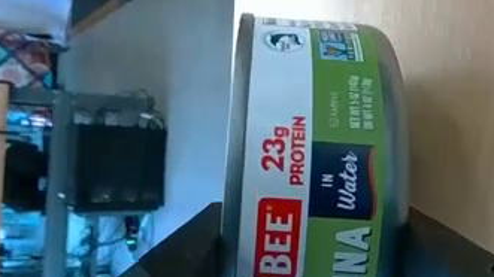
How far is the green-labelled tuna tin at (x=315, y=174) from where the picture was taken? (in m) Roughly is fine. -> 0.09
